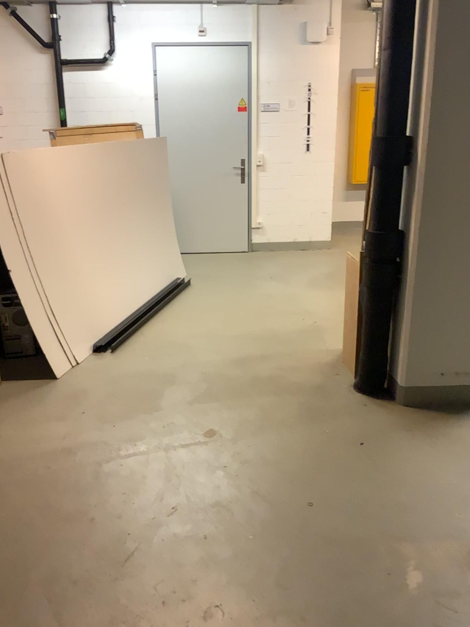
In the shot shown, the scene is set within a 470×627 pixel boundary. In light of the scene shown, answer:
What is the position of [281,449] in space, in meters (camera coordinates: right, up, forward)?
(0.22, -0.66, 2.93)

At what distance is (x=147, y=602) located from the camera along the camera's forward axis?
1996 millimetres

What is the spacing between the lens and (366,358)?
346 cm

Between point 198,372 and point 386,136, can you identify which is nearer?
point 386,136

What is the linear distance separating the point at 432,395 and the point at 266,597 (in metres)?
1.74

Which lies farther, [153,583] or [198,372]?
[198,372]

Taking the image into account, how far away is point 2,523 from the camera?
2.41 meters

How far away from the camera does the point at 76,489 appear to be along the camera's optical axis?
2.63 meters

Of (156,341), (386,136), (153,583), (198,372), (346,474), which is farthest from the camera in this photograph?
(156,341)

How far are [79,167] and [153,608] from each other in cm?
343

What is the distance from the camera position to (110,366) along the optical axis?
3965mm

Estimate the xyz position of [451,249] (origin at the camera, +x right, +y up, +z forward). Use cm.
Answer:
(111, 32, 312)

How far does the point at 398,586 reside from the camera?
204 centimetres

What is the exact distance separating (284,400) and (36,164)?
2.26 meters

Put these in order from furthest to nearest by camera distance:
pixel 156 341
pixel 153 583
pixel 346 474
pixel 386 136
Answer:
pixel 156 341, pixel 386 136, pixel 346 474, pixel 153 583

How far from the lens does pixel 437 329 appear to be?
326 cm

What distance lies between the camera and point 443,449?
2.90m

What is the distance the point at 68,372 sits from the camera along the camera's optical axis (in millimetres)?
3876

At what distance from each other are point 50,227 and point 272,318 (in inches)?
72.3

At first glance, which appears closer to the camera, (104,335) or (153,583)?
(153,583)

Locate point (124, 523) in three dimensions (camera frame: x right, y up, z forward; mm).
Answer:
(-439, -837, 2405)

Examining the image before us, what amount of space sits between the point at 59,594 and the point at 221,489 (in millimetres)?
812

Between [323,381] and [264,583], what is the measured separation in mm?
1790
